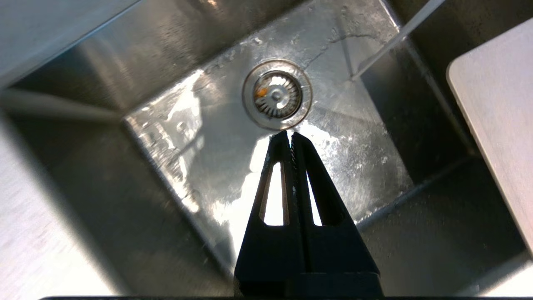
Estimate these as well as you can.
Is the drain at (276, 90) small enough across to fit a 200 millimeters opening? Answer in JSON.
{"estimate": true}
